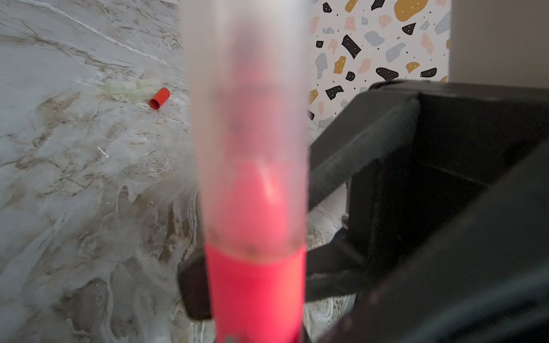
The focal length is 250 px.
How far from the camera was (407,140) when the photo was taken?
0.276 ft

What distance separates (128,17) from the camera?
19.37 inches

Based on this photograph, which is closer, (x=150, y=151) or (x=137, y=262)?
(x=137, y=262)

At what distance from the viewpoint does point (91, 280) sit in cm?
19.5

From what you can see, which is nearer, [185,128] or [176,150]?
[176,150]

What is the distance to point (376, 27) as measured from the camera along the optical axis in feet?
1.977

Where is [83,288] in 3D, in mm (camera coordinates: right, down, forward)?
(-147, 84, 189)

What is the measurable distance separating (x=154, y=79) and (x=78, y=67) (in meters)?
0.101

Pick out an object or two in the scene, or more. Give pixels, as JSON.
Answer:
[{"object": "frosted clear pen cap", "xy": [245, 98]}]

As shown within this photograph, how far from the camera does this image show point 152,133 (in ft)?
1.087

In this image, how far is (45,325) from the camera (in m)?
0.165

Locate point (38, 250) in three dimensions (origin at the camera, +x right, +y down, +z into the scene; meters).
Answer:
(-0.182, 0.057, 0.189)

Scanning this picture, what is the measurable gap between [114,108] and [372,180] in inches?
13.65

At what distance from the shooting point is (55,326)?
0.167m

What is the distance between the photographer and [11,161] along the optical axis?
21.9 centimetres

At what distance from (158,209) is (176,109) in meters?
0.178

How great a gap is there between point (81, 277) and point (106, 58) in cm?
31.6

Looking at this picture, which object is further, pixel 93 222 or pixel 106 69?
pixel 106 69
